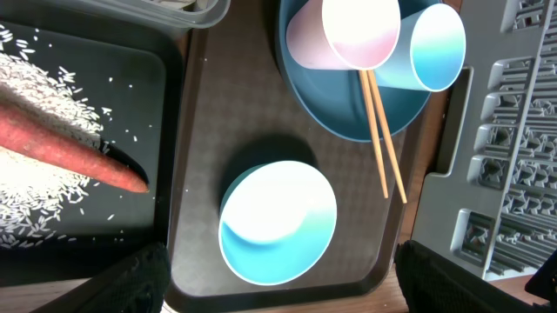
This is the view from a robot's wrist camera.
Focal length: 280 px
1. For the light blue cup at pixel <279, 203> to reach the blue dish at pixel <325, 90>, which vertical direction in the image does it need to move?
up
2. Does the blue dish at pixel <325, 90> need to move down or up in the image so that it reaches the pink cup at pixel <343, 31>?
up
3. The gripper should line up with the blue dish at pixel <325, 90>; which way should it move sideways?
right
4. Does the hand show up to the left of the pink cup at pixel <343, 31> in the frame? Return a boolean.
true
5. If we drive the gripper forward 3.8 inches, do the fingertips go past the point where they'd be even with the blue dish at pixel <325, 90>? Return a boolean.
false
